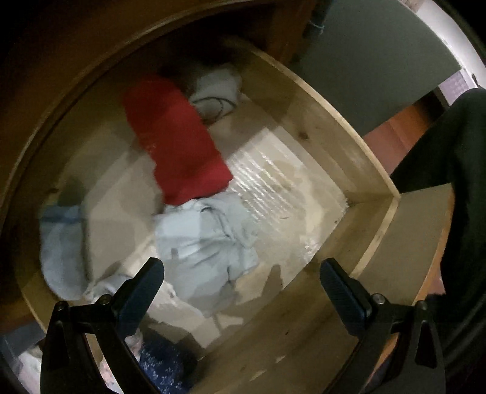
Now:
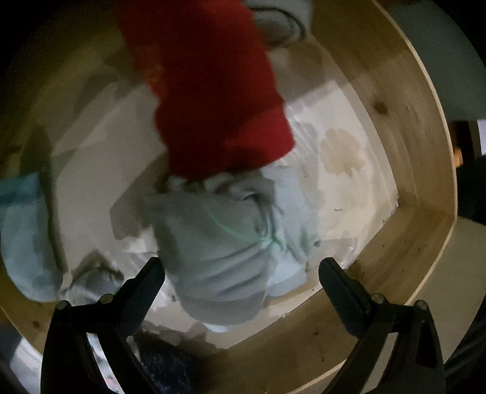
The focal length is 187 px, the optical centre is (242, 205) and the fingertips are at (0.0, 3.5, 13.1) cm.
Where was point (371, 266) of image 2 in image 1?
[326, 256]
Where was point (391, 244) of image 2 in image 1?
[341, 235]
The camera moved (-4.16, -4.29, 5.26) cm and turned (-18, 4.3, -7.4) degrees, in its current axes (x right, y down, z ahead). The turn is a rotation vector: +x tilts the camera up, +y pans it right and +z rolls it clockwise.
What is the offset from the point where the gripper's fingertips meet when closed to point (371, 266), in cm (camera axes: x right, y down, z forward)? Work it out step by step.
Match in image 1: (326, 256)
Lens distortion: too large to triangulate
Estimated depth: about 13.9 cm
Right of the camera: about 12.3 cm
Down from the camera: about 5.8 cm
From the fingertips = (right, down, depth) - fingertips = (12.3, 5.8, 13.9) - (0.0, 3.5, 13.1) = (12.3, 2.3, 0.8) cm
Between the fingers? no
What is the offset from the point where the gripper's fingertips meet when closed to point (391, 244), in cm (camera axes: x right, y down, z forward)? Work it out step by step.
Match in image 1: (341, 235)
Lens distortion: too large to triangulate
Estimated depth: about 13.9 cm
Right of the camera: about 14.9 cm
Down from the camera: about 3.9 cm
From the fingertips = (right, down, depth) - fingertips = (14.9, 3.9, 13.9) - (0.0, 3.5, 13.1) = (14.9, 0.4, 0.8) cm
Between the fingers? no
